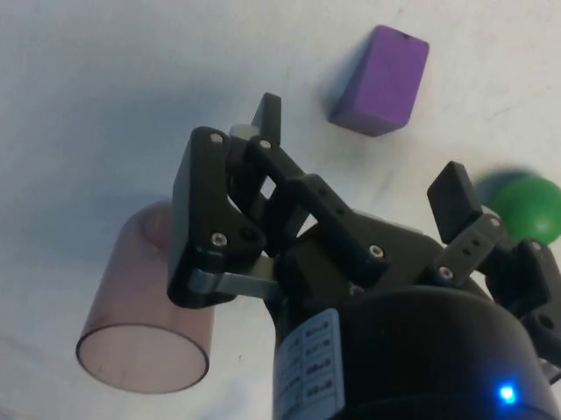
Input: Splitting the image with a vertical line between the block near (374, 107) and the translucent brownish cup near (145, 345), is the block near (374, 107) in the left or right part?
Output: right
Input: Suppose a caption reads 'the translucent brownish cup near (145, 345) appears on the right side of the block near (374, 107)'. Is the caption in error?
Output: yes
